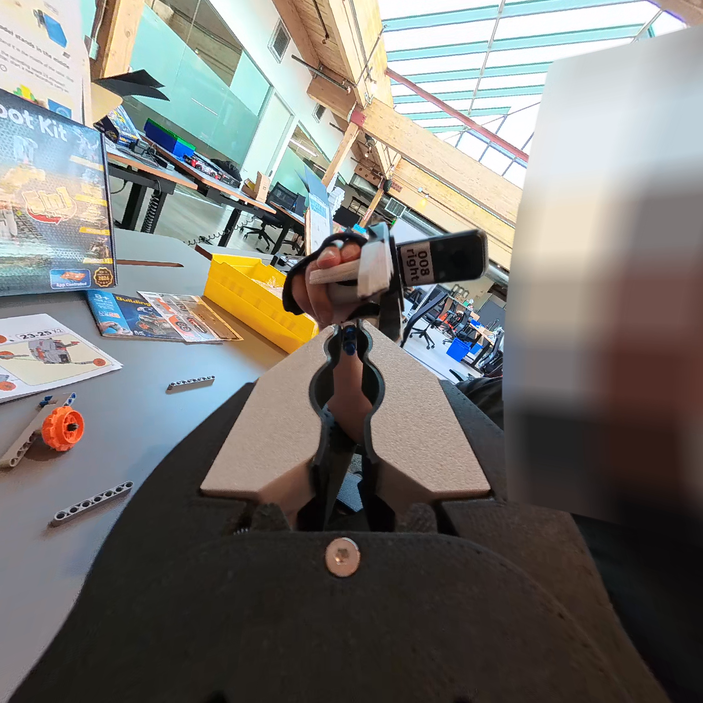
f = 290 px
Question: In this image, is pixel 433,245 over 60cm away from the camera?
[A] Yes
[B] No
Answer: B

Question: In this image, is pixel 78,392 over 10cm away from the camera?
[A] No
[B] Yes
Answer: B

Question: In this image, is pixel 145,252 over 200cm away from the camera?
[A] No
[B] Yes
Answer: A

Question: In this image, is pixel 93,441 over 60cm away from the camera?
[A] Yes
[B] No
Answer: B

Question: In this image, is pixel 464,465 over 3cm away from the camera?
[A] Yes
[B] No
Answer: A

